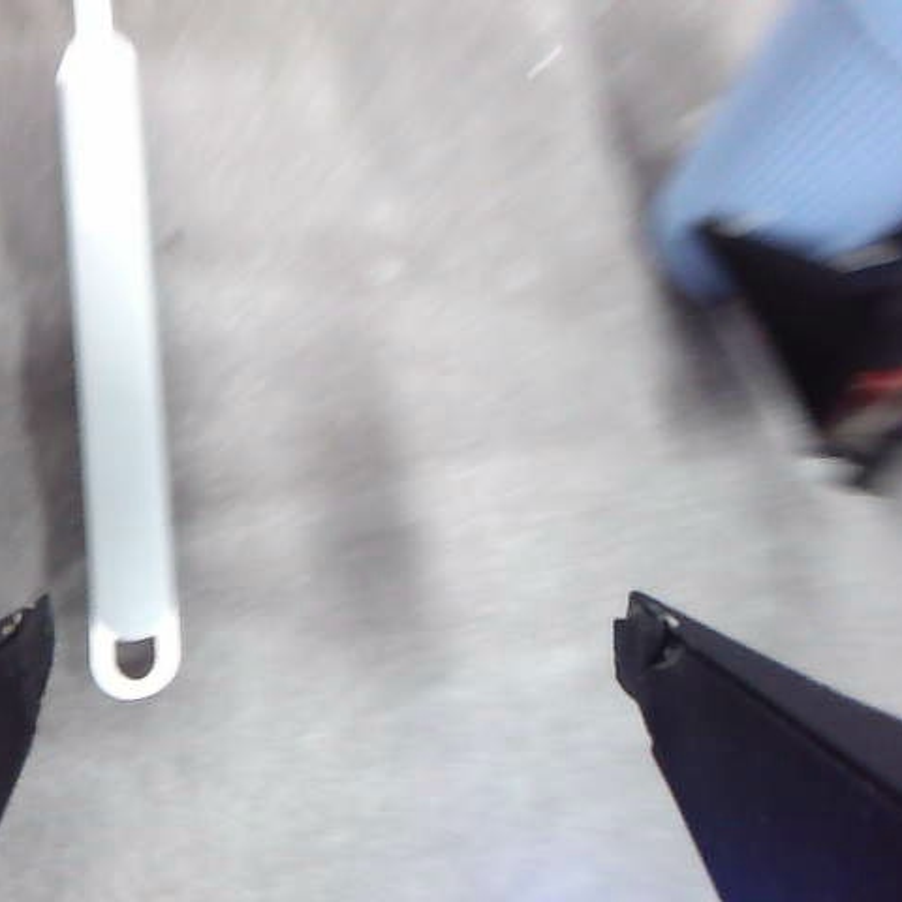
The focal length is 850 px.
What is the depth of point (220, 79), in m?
0.265
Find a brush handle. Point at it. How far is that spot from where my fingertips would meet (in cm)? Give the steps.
Where the fingertips would meet: pixel (338, 624), depth ≈ 13.3 cm
Brush handle: pixel (121, 376), depth ≈ 21.2 cm
Forward = object depth - fingertip depth = 21.2 - 13.3 = 7.9 cm
Right of the fingertips ≈ -5.4 cm
Down from the fingertips ≈ -4.6 cm
Total distance = √(forward² + right² + down²) = √(7.9² + (-5.4)² + (-4.6)²) = 10.6 cm
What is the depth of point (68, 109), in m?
0.225
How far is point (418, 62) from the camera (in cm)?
29.7
